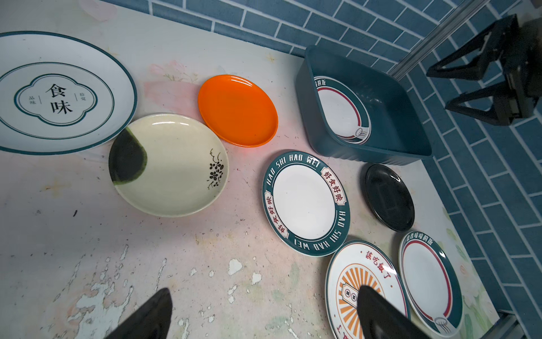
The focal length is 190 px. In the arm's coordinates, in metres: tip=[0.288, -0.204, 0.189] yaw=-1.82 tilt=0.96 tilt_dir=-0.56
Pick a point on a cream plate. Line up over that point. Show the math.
Cream plate: at (168, 157)
Where the gripper would land: (205, 286)
Offset right in the picture: about -0.074 m
Offset up in the picture: about 0.164 m
Picture right, in the arm's axes = (cos(yaw), sin(yaw)) = (cos(-1.82), sin(-1.82)) = (-0.247, -0.969)
Picture up, in the arm's axes = (-sin(yaw), cos(yaw)) = (0.969, -0.247)
Move = offset right * picture right + offset up * picture up = -0.074 * (-0.247, -0.969) + 0.164 * (0.969, -0.247) = (0.177, 0.031) m
Goal = tip + move = (0.288, -0.204) + (0.177, 0.031) = (0.465, -0.173) m
Distance to move = sqrt(0.177^2 + 0.031^2) = 0.180 m
Lined up to begin with (within 0.02 m)? 0.180 >= 0.02, so no
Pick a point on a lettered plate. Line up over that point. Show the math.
Lettered plate: at (303, 195)
Where the gripper would land: (205, 286)
Offset right in the picture: about 0.162 m
Offset up in the picture: about 0.140 m
Picture right, in the arm's axes = (cos(yaw), sin(yaw)) = (cos(-1.82), sin(-1.82)) = (-0.247, -0.969)
Picture up, in the arm's axes = (-sin(yaw), cos(yaw)) = (0.969, -0.247)
Move = offset right * picture right + offset up * picture up = 0.162 * (-0.247, -0.969) + 0.140 * (0.969, -0.247) = (0.096, -0.192) m
Goal = tip + move = (0.288, -0.204) + (0.096, -0.192) = (0.384, -0.396) m
Distance to move = sqrt(0.096^2 + (-0.192)^2) = 0.215 m
Lined up to begin with (within 0.02 m)? 0.215 >= 0.02, so no
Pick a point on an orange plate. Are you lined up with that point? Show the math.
Orange plate: at (238, 111)
Where the gripper would land: (205, 286)
Offset right in the picture: about 0.025 m
Offset up in the picture: about 0.282 m
Picture right, in the arm's axes = (cos(yaw), sin(yaw)) = (cos(-1.82), sin(-1.82)) = (-0.247, -0.969)
Picture up, in the arm's axes = (-sin(yaw), cos(yaw)) = (0.969, -0.247)
Move = offset right * picture right + offset up * picture up = 0.025 * (-0.247, -0.969) + 0.282 * (0.969, -0.247) = (0.267, -0.094) m
Goal = tip + move = (0.288, -0.204) + (0.267, -0.094) = (0.555, -0.298) m
Distance to move = sqrt(0.267^2 + (-0.094)^2) = 0.283 m
Lined up (within 0.02 m)? 0.283 >= 0.02, so no
